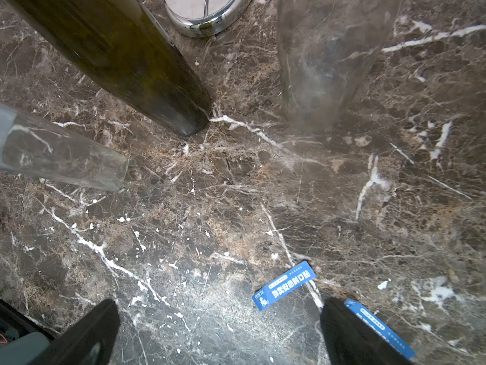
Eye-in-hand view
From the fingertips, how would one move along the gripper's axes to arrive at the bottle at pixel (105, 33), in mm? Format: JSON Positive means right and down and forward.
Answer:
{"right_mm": -80, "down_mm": -111, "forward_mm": 112}
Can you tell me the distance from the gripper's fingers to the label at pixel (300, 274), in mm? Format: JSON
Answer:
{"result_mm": 188}
